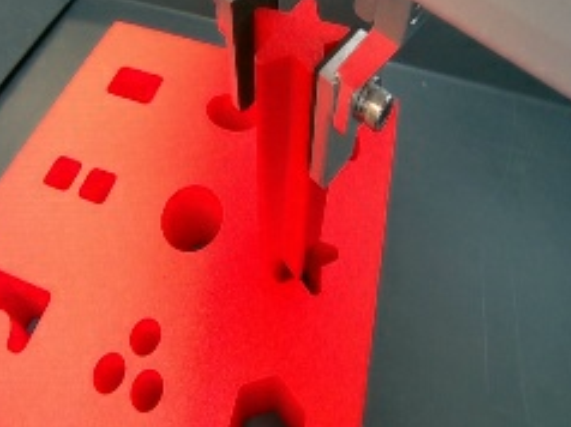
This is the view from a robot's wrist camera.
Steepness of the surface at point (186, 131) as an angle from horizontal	0°
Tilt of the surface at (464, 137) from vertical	90°
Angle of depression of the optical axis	55°
